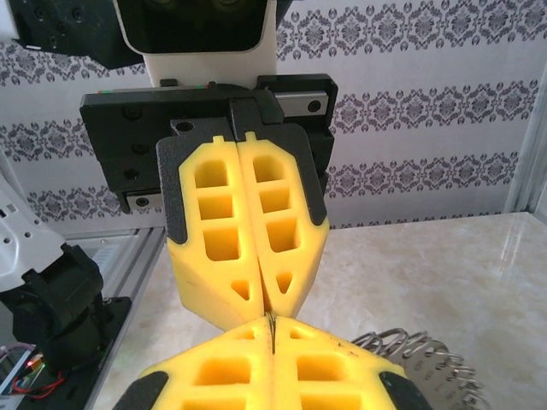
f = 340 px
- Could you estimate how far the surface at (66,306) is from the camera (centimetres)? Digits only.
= 34.9
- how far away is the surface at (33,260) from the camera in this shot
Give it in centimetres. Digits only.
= 33.6
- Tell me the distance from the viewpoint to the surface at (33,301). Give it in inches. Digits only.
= 13.3
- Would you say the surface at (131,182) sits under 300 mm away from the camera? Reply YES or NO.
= YES
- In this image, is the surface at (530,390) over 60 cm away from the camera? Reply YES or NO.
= NO
